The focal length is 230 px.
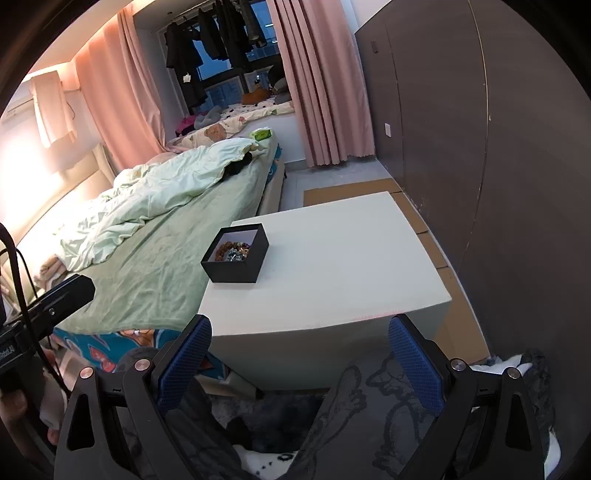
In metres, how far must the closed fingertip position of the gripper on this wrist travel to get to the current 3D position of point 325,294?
0.249

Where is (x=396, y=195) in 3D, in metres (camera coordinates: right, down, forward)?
(0.636, -0.378, 1.349)

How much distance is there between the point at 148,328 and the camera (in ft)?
1.304

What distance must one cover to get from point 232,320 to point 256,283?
0.290ft

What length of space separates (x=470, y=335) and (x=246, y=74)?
320.1 centimetres

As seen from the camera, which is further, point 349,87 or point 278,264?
point 349,87

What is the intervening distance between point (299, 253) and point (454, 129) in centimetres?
73.8

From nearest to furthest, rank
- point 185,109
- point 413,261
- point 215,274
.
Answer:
point 413,261, point 215,274, point 185,109

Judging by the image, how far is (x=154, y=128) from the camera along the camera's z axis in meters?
1.547

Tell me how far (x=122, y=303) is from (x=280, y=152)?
1554 mm

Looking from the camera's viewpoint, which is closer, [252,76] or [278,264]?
[278,264]

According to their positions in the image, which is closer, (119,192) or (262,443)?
(262,443)

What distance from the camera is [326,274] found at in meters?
0.406

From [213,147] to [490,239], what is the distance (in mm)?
1443

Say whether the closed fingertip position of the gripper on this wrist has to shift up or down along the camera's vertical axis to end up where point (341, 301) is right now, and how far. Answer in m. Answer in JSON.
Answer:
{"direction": "down", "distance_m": 0.038}

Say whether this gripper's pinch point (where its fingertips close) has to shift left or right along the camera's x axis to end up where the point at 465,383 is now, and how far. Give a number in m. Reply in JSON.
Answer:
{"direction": "right", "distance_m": 0.055}

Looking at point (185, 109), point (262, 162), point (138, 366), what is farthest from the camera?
point (185, 109)

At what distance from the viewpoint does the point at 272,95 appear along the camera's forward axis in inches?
84.04

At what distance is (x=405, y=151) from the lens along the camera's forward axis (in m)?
1.163

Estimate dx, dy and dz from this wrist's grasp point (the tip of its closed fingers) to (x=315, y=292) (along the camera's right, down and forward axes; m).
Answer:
(0.028, 0.028, 0.251)

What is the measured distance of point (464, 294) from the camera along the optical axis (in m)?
0.732

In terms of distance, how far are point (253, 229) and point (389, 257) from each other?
0.289 metres

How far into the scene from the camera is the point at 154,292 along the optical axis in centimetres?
48.6

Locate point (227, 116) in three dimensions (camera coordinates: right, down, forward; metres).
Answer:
(-0.756, -1.465, 2.026)

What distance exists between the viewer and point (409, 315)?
30.5 centimetres

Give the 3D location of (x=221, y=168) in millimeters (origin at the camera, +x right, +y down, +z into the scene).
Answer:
(-349, -391, 943)

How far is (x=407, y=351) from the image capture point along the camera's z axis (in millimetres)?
88
